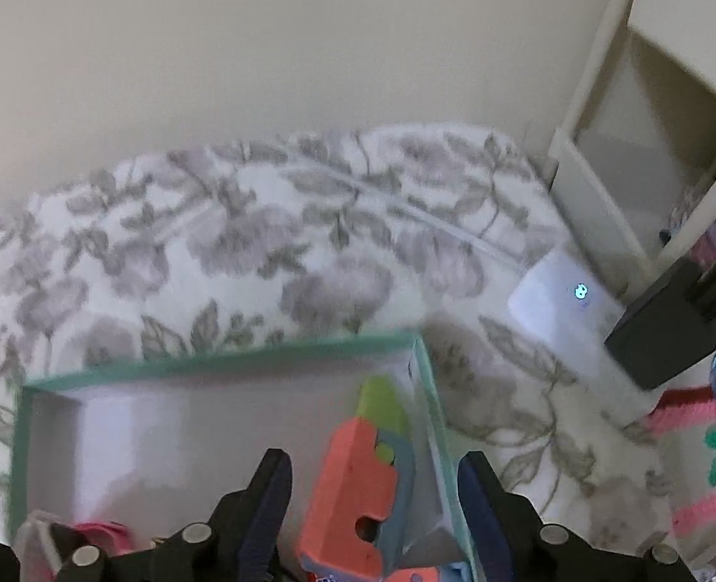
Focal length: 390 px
> If you stretched a string from point (388, 216) straight to point (647, 451), how long would it be? Write numbers in words.
two hundred thirty-nine millimetres
> Depth check: which is nearer the camera, point (160, 284) or point (692, 292)?
point (692, 292)
> Which is more close to camera, point (363, 424) or point (561, 369)?
point (363, 424)
> For this image, determine the depth of point (439, 454). Write numbers in words.
one hundred sixty-five millimetres
> Does point (388, 216) lie farther from the camera than point (647, 451)? (yes/no)
yes
